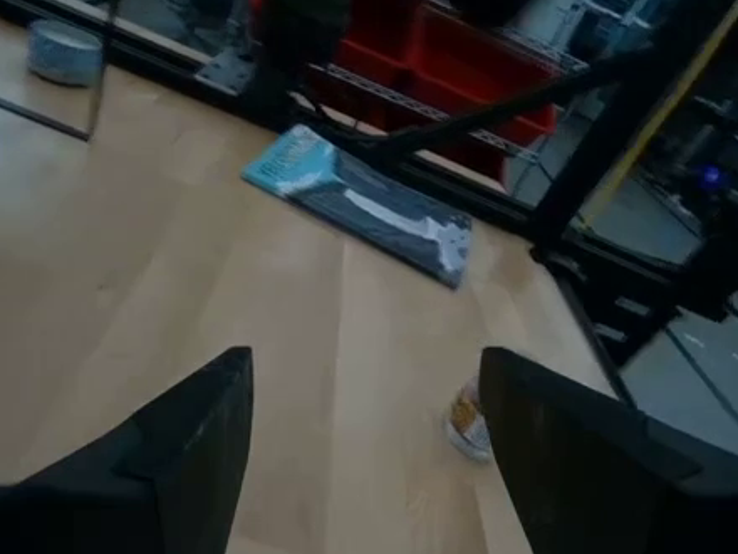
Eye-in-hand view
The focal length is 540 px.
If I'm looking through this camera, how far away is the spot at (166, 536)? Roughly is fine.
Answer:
I'd say 6 centimetres.
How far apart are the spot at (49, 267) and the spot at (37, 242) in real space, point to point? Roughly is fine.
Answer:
Straight line: 2 centimetres.
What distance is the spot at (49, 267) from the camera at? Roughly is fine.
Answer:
It's 28 centimetres away.
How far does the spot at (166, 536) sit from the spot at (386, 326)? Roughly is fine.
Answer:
Just about 33 centimetres.
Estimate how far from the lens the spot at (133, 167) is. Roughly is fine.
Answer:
The camera is 41 centimetres from the spot at (133, 167).
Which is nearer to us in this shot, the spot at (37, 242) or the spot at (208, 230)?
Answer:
The spot at (37, 242) is nearer the lens.
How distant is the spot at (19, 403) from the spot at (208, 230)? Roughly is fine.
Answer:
I get 19 centimetres.
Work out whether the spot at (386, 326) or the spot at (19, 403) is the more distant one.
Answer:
The spot at (386, 326), I'd say.
